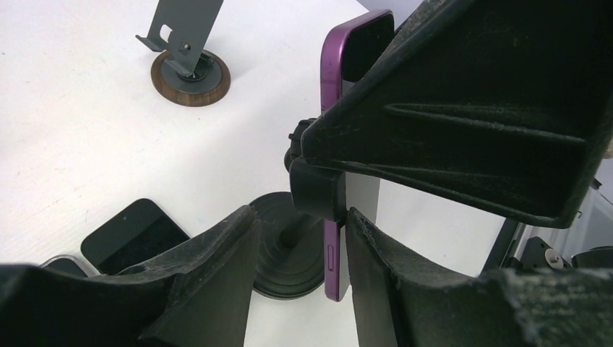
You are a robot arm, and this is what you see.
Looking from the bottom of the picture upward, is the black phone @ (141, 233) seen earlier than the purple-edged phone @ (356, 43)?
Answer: yes
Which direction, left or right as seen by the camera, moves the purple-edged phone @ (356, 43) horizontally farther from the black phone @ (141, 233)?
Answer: right
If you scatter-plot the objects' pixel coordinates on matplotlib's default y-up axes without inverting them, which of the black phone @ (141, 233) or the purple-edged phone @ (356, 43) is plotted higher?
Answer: the black phone
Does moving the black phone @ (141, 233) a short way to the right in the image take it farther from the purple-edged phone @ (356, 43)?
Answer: no
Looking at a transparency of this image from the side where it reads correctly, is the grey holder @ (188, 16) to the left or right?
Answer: left
